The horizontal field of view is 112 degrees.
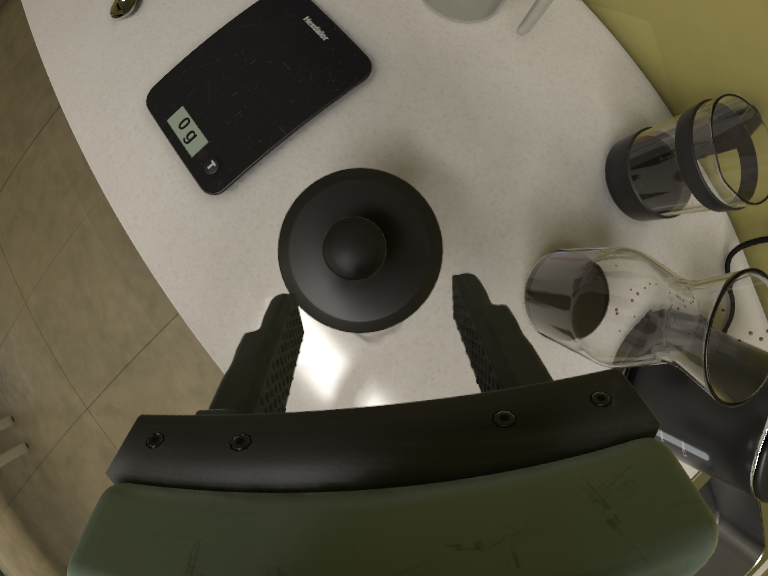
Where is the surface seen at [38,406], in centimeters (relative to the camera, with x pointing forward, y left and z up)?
(136.0, 171.5, -58.8)

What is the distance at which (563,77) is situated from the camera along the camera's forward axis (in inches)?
14.64

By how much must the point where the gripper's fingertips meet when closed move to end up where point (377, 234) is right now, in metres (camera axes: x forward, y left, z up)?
(0.024, 0.000, 0.033)

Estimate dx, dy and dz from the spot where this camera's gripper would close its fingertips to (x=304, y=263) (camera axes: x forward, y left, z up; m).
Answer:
(0.059, 0.042, 0.021)

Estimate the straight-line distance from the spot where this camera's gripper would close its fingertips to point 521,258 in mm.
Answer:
270

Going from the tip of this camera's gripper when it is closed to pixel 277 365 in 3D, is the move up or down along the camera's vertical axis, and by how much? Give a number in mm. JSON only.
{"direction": "down", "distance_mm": 18}

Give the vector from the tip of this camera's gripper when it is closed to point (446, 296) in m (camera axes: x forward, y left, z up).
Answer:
(0.228, -0.066, -0.002)

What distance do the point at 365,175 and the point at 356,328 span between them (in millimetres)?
89

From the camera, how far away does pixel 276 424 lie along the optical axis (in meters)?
0.07

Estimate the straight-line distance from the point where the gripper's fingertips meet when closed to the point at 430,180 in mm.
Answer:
253

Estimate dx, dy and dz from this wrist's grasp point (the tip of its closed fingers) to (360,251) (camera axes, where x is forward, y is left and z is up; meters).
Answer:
(0.024, 0.008, 0.024)

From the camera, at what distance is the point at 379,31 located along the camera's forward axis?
37.0cm

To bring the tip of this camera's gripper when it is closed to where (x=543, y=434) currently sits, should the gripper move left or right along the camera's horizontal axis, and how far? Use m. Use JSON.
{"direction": "right", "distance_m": 0.032}

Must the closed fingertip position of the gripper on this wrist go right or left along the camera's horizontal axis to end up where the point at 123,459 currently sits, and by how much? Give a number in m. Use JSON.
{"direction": "left", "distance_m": 0.051}

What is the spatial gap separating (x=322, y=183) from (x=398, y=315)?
0.290 feet

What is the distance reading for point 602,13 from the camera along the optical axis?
0.35m

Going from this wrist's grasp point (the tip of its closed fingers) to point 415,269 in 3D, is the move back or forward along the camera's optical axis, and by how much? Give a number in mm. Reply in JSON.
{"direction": "forward", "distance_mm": 59}

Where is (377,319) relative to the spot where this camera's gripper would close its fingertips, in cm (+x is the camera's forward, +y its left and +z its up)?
(6.2, 0.0, -1.1)

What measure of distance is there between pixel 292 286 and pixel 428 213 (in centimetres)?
9.0

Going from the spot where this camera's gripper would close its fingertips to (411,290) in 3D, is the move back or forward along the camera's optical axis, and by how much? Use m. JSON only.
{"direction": "forward", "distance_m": 0.060}
